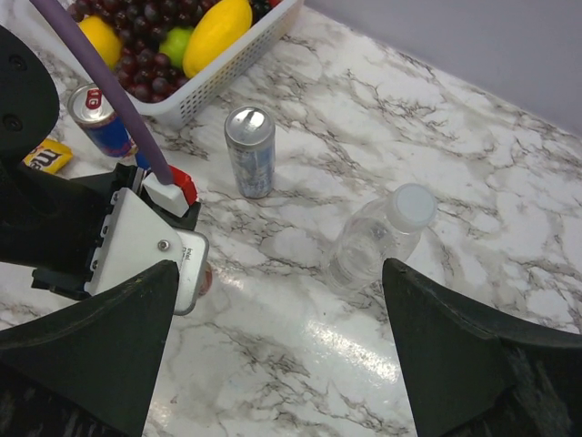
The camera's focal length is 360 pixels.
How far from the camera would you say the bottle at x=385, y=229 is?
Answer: approximately 264 mm
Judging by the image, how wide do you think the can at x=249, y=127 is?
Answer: approximately 50 mm
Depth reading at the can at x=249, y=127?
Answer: approximately 354 mm
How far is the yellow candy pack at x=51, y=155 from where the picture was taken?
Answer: approximately 468 mm
